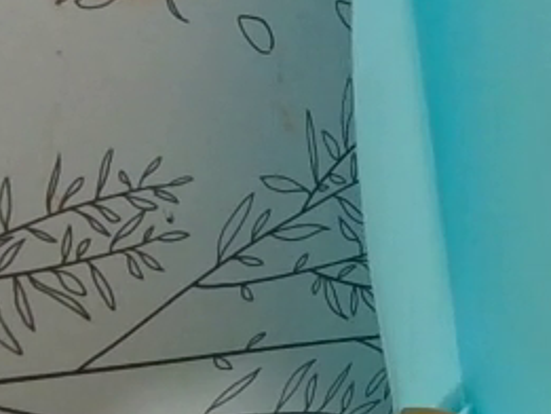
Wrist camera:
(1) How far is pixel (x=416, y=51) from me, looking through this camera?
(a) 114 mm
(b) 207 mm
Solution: a
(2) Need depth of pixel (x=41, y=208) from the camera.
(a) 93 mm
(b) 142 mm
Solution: a
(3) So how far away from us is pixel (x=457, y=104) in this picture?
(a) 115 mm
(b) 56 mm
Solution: a
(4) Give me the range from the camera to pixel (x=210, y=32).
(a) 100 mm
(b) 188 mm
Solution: a
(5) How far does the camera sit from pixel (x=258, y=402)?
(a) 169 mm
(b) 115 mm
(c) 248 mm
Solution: b
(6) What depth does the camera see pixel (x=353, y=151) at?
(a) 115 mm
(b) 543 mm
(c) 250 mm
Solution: a
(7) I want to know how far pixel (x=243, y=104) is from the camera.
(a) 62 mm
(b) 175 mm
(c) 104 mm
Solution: c
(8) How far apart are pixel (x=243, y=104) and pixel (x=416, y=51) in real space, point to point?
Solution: 27 mm.
